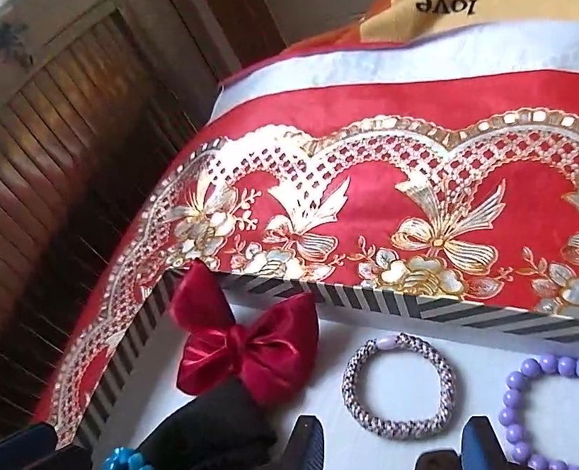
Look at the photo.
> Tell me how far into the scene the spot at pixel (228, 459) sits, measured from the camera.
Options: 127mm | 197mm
197mm
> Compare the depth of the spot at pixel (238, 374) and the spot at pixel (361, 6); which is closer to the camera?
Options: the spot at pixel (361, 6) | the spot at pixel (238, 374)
the spot at pixel (238, 374)
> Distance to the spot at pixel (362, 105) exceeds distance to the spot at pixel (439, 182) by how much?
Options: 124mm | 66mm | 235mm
66mm
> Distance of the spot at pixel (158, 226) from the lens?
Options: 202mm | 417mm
417mm
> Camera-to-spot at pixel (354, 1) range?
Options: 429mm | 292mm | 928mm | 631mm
631mm
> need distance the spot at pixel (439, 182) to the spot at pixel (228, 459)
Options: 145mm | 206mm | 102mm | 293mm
206mm
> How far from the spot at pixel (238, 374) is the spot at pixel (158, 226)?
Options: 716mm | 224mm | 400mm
224mm
